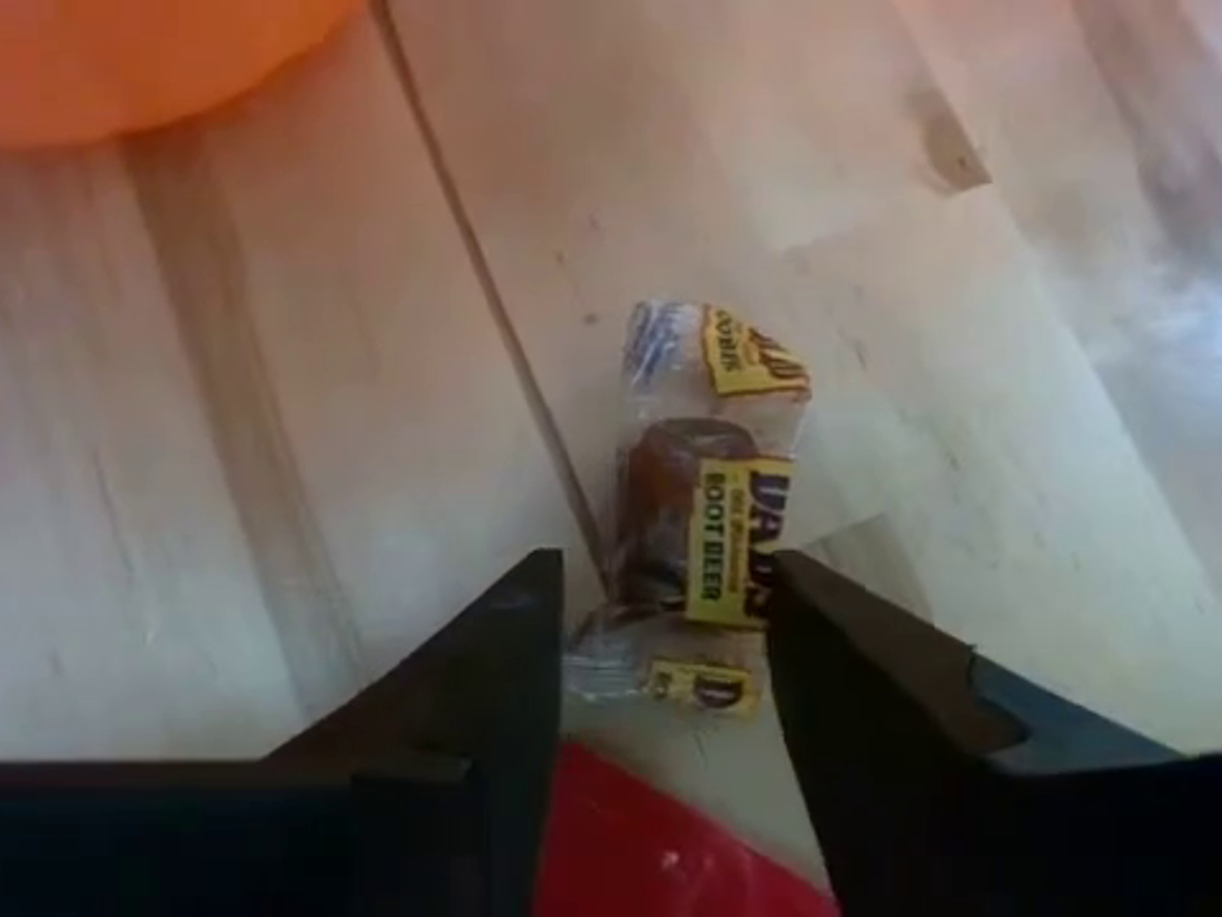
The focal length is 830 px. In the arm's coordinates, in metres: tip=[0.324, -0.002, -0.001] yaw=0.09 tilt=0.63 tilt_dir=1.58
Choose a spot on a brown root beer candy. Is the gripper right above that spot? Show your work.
Brown root beer candy: pixel (691, 520)
Where the gripper would land: (685, 598)
Error right in the image ≈ 0.000 m
Error up in the image ≈ 0.009 m
Image right, in the arm's axes = (cos(yaw), sin(yaw)) = (cos(0.09), sin(0.09)) = (0.996, 0.090)
Image up, in the arm's axes = (-sin(yaw), cos(yaw)) = (-0.090, 0.996)
Move = error right × image right + error up × image up = 0.000 × (0.996, 0.090) + 0.009 × (-0.090, 0.996) = (-0.001, 0.009) m
Target = tip + move = (0.324, -0.002) + (-0.001, 0.009) = (0.323, 0.007) m
Distance to move = √((-0.001)² + 0.009²) = 0.009 m
Lined up (within 0.02 m)? 0.009 < 0.02, so yes
